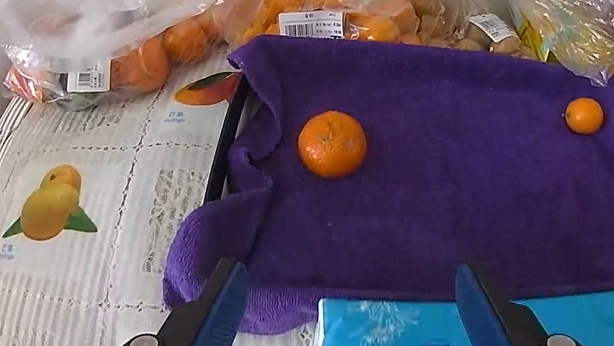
### Wiping the photo from its left edge toward its right edge, which gets reached sooner, the small orange near [585, 116] or the large orange near [331, 143]?
the large orange

### Suppose a hand passes sideways just in front of the lens, blocking the large orange near [331, 143] later than the small orange near [585, 116]. From which side, left or right, did it enter?
right

